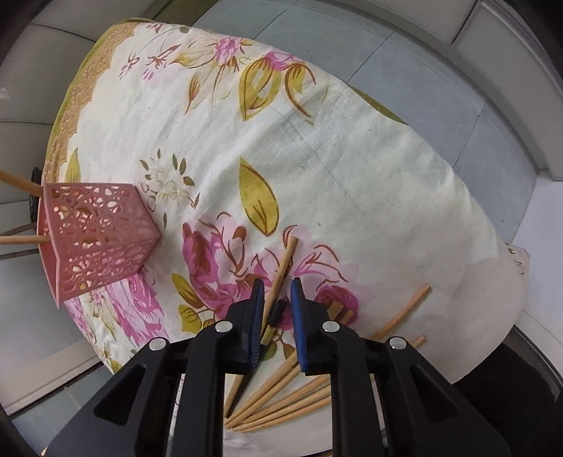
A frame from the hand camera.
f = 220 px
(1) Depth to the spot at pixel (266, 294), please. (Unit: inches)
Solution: Approximately 5.9 in.
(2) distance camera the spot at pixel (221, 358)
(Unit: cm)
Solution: 6.7 cm, roughly.
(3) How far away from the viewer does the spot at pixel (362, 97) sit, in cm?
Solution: 11.3 cm from the camera.
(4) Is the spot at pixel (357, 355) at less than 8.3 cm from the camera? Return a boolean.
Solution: true
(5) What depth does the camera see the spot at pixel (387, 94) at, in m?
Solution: The camera is 0.362 m from the spot at pixel (387, 94).
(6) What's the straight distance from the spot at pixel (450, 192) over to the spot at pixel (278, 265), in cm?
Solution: Approximately 12.5 cm.
